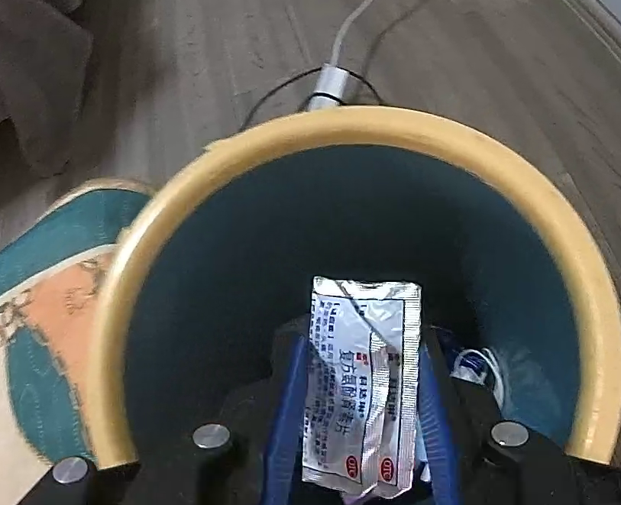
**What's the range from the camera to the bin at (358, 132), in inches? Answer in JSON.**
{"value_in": 9.5}

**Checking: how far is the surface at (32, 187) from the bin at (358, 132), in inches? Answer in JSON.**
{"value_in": 27.5}

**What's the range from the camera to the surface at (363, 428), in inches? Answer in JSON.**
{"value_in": 4.5}

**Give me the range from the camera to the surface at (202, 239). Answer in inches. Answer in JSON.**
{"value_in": 10.5}

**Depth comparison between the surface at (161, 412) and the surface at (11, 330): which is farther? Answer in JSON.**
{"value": "surface at (11, 330)"}

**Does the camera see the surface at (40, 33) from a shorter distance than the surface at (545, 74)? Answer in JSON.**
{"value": false}

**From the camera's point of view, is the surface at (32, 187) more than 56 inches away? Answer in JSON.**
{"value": false}

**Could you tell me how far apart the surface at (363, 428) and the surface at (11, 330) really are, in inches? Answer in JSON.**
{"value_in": 11.4}

